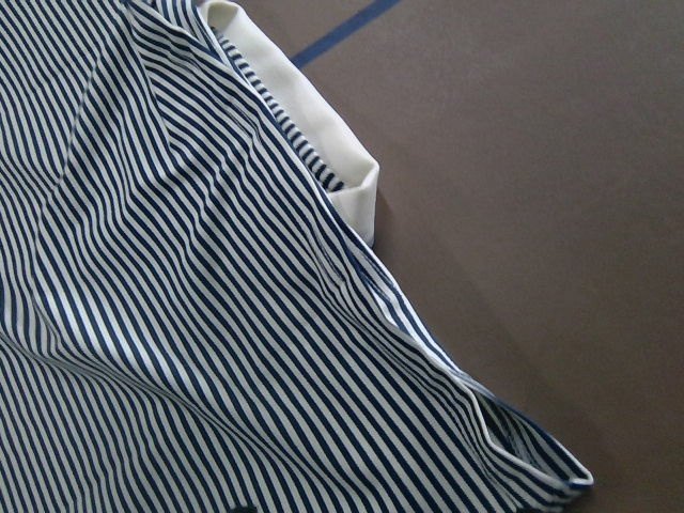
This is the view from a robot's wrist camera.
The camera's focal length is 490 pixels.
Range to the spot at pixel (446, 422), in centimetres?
22.3 cm.
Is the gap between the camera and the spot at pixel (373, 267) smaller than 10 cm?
No.
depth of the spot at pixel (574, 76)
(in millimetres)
243 mm.
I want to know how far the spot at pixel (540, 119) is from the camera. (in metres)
0.243 m.
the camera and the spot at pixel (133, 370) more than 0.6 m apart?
No.
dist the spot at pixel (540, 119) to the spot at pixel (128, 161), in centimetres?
23.0 cm.
